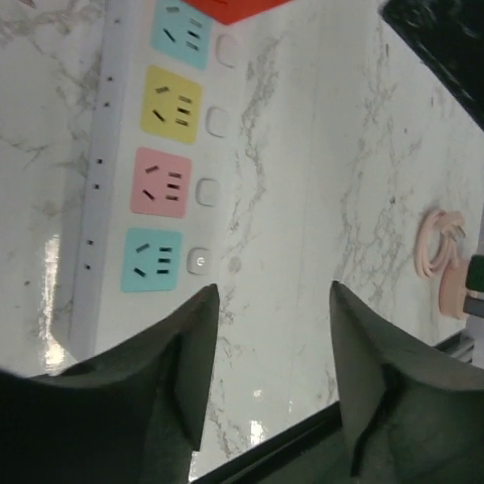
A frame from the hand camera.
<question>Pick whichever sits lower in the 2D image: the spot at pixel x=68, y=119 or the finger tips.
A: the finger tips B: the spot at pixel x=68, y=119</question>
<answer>A</answer>
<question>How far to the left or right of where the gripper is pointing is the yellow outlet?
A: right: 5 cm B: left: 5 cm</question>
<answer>B</answer>
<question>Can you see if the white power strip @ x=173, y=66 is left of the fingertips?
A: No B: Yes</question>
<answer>B</answer>
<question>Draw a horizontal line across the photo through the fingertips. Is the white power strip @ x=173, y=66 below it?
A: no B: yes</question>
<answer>A</answer>
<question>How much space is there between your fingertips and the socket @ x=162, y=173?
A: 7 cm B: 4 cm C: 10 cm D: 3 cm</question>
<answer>C</answer>
